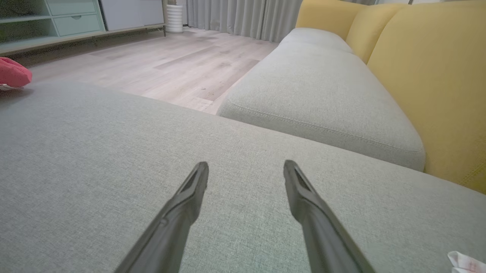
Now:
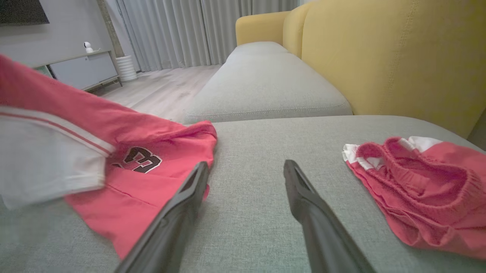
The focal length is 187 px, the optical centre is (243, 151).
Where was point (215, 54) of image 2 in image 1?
[269, 28]
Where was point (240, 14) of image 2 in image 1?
out of view
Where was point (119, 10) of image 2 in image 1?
out of view
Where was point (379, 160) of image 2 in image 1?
out of view
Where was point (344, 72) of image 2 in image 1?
[429, 108]
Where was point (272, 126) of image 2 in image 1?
[343, 169]
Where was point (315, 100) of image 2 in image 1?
[388, 135]
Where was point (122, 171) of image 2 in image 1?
moved
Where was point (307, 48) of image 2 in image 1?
[380, 56]
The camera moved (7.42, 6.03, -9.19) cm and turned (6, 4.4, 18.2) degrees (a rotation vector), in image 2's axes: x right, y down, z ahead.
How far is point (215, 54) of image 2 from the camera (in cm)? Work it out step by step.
In image 1: (269, 28)
Lens distortion: small
With the camera's turn undone = (269, 28) rotated by (-6, -4.4, -18.2) degrees = (219, 54)
Parallax in x = 219 - 215 = 4 px, too small to triangulate
Depth ≈ 346.2 cm
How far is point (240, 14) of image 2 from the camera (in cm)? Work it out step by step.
In image 1: out of view, so can't triangulate
Depth ≈ 309.5 cm
